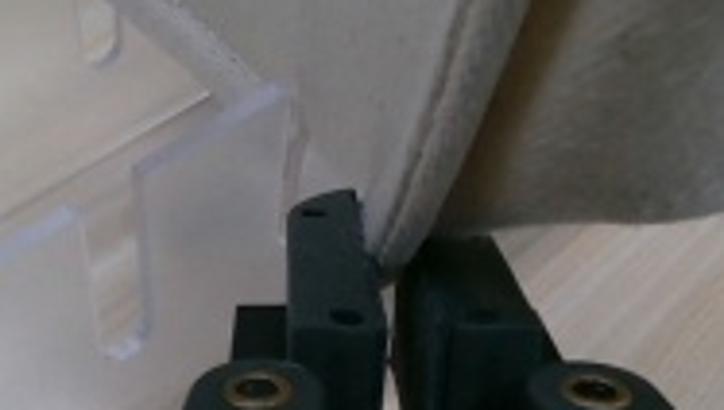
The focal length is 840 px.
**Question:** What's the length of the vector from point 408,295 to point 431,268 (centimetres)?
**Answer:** 0.6

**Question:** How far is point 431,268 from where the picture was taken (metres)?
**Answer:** 0.098

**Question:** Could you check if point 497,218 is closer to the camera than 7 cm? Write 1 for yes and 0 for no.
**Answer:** 0

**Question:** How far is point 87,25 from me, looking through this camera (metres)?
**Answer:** 0.189

